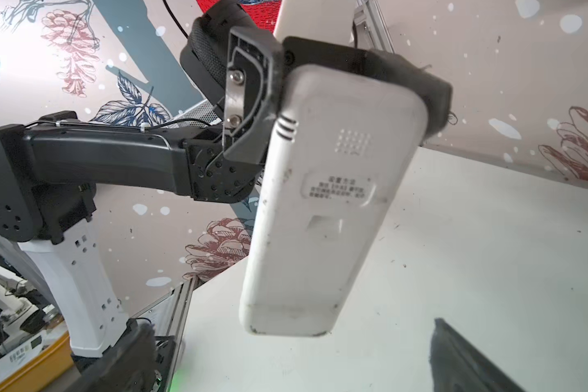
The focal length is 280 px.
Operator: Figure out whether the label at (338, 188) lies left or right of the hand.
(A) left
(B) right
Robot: (B)
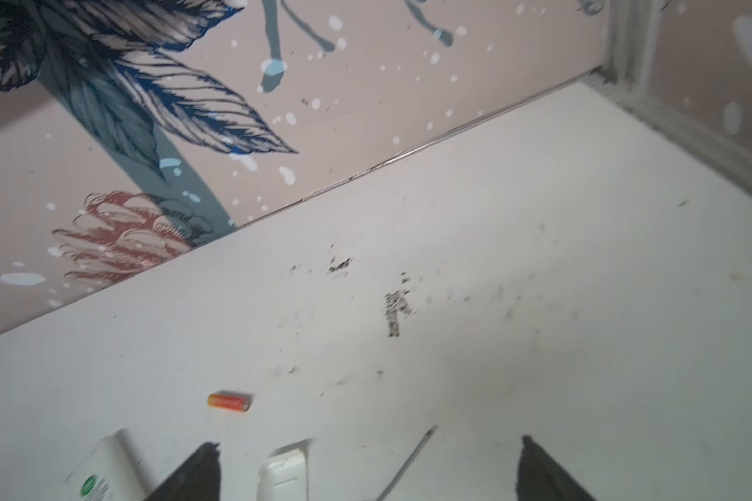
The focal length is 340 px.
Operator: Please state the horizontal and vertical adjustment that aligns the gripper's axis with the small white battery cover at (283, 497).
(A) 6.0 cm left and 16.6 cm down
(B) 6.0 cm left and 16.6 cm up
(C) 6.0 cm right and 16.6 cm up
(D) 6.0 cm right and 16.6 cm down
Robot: (A)
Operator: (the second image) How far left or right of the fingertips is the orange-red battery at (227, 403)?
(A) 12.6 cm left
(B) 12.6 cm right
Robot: (A)
